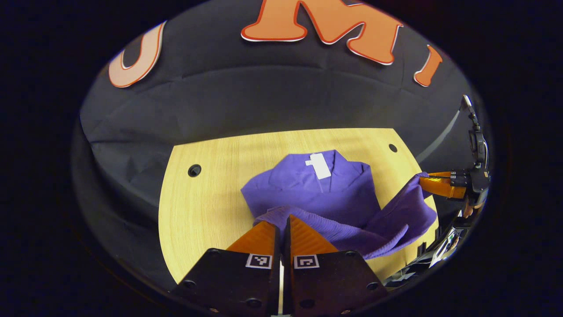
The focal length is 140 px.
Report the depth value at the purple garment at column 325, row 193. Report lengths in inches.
~15.0 in

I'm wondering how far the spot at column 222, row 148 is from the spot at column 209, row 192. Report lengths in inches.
~7.0 in

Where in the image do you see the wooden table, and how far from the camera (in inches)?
column 206, row 207, 13.5 in

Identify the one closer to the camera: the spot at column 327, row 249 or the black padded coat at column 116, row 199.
not in the image

